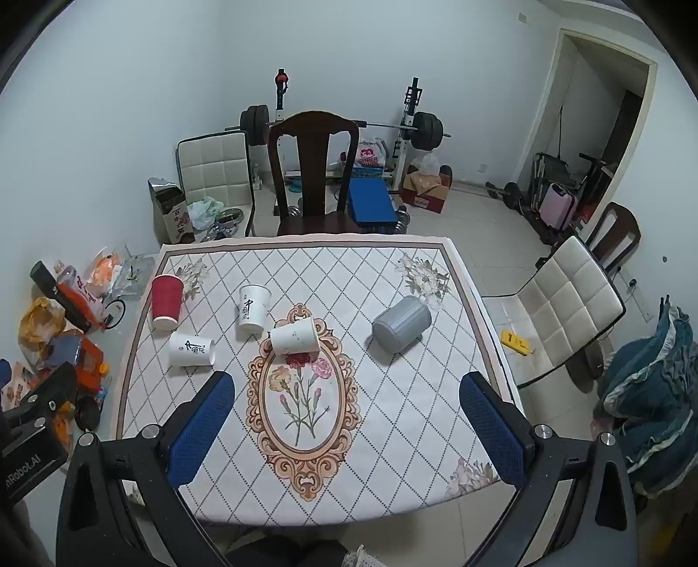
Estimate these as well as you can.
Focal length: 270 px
From this vantage point, how far off is the plain white cup at pixel 295,335?
Answer: 0.494 m
i need the depth for the grey mug at pixel 402,323
Answer: 0.509 m
At what distance from the camera does the dark wooden chair at pixel 311,174 appear?
Answer: 1.184 m
distance from camera to the red ribbed cup at pixel 166,302?
Answer: 0.509 m
What's the distance to the white printed cup at pixel 253,309 from the camera position?
Answer: 0.525 m
I'd like to know how much farther the surface at 384,92 is than the white padded chair at pixel 563,305 from where the camera is.
Answer: 0.906 m
The surface at 428,132 is how far from the camera?
Answer: 1.672 m
